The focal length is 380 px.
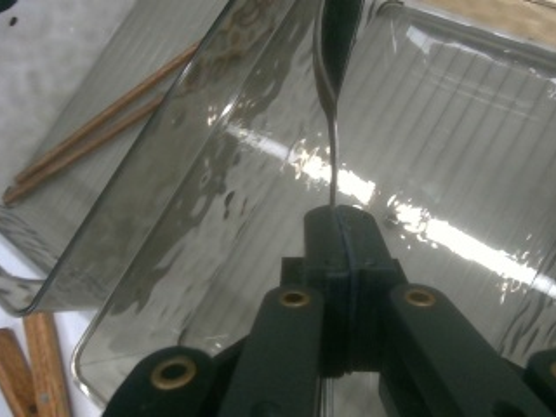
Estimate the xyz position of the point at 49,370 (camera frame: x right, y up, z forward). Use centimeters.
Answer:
(-14.0, -10.0, 23.9)

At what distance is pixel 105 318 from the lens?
162mm

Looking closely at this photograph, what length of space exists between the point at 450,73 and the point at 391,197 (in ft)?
0.27

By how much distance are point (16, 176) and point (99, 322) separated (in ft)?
0.62

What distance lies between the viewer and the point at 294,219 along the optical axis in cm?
22.5

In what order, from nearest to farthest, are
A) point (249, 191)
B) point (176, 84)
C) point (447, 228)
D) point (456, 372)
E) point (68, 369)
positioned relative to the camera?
1. point (456, 372)
2. point (176, 84)
3. point (447, 228)
4. point (249, 191)
5. point (68, 369)

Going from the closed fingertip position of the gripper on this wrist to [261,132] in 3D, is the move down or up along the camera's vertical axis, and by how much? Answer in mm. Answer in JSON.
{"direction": "up", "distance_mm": 49}

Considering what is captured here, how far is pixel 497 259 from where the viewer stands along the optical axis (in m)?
0.19

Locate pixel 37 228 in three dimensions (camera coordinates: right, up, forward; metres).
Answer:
(-0.171, -0.014, 0.279)

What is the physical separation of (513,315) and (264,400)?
7.08 inches

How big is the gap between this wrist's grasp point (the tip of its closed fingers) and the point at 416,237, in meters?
0.11

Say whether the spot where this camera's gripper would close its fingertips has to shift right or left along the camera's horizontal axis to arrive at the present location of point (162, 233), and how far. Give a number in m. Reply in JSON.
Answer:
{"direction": "left", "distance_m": 0.067}

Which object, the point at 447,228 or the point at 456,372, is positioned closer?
the point at 456,372

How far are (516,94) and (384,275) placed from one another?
0.19 m

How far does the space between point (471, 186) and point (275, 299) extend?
0.558ft

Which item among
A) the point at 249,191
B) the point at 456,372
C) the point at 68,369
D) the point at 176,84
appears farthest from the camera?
the point at 68,369

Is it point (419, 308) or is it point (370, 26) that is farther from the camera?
point (370, 26)

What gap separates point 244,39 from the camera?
180 millimetres

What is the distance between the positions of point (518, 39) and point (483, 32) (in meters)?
0.02

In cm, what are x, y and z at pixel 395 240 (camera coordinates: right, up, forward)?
(6.5, -1.8, 20.5)

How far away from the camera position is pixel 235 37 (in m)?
0.18

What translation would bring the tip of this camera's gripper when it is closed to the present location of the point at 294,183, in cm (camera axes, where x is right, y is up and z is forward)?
(-0.6, 2.2, 11.9)

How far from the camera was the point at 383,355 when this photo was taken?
0.249ft

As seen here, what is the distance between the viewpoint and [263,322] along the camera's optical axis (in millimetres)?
65

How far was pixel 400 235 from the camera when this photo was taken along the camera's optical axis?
0.673 ft

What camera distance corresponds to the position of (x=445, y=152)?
0.684 ft

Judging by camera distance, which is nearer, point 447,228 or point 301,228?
point 447,228
